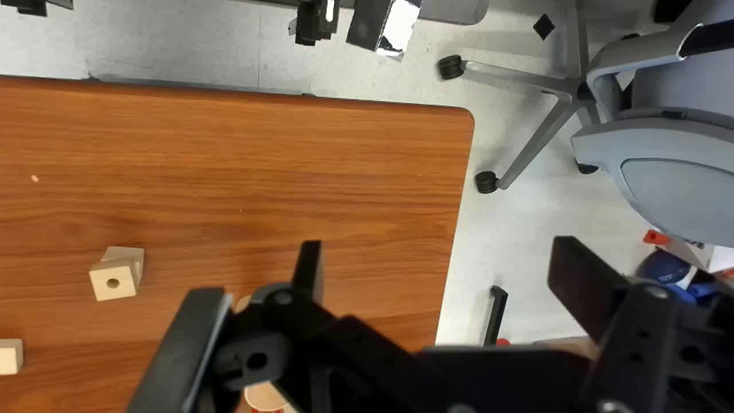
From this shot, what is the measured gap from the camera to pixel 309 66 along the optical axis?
107.8 centimetres

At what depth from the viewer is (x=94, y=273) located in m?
0.34

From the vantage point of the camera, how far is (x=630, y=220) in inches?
63.34

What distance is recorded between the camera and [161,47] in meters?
0.98

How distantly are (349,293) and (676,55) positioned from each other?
66.3cm

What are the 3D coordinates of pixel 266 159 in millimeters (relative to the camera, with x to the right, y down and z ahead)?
(-93, -45, 388)

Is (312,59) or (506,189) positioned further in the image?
(506,189)

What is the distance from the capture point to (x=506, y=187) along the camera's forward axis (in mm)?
1337

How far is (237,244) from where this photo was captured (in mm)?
409

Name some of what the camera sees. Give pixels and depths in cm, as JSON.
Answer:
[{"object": "grey chair", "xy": [677, 167], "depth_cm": 73.9}]

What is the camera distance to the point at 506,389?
8.4 centimetres

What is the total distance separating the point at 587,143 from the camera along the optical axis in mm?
853

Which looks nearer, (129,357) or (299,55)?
(129,357)

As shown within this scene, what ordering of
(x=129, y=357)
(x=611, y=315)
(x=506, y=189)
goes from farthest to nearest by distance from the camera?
(x=506, y=189)
(x=129, y=357)
(x=611, y=315)

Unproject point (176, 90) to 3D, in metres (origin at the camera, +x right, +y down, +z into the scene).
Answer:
(-0.160, -0.098, 0.353)

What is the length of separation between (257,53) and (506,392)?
42.54 inches

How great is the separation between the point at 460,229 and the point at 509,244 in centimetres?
21.3

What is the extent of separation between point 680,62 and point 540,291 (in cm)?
105.3
